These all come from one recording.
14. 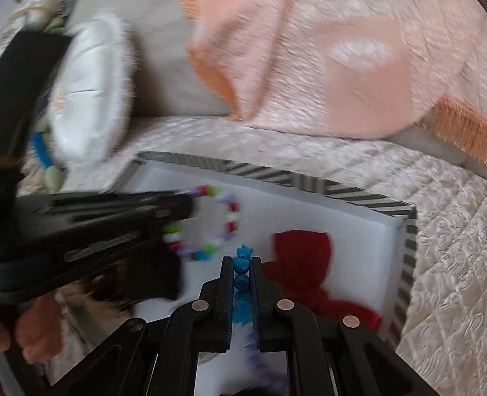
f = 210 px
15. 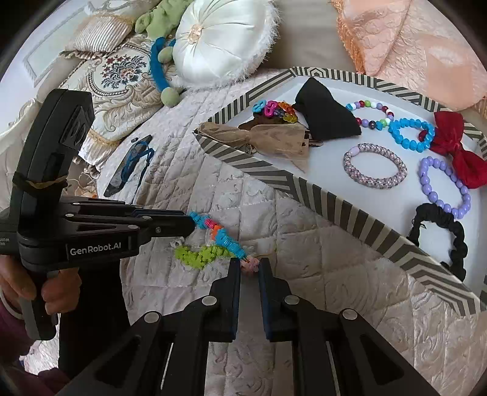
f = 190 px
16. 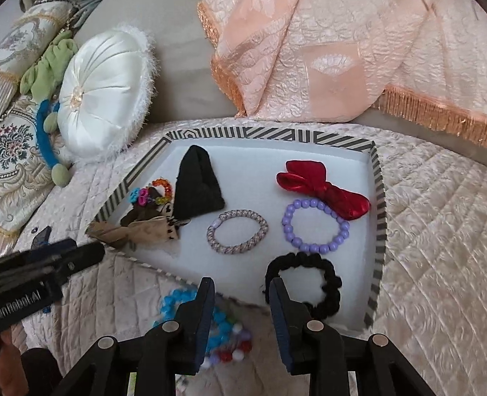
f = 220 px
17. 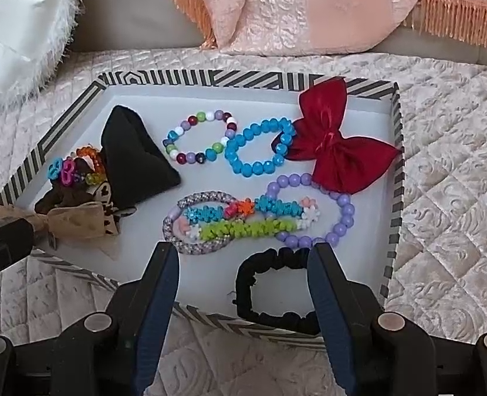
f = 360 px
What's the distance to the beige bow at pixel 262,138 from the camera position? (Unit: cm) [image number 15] 16.4 centimetres
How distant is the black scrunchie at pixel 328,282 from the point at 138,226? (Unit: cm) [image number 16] 19.9 centimetres
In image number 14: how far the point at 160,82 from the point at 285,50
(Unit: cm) 28.8 centimetres
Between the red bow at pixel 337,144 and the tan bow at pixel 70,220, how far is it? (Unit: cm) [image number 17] 21.4 centimetres
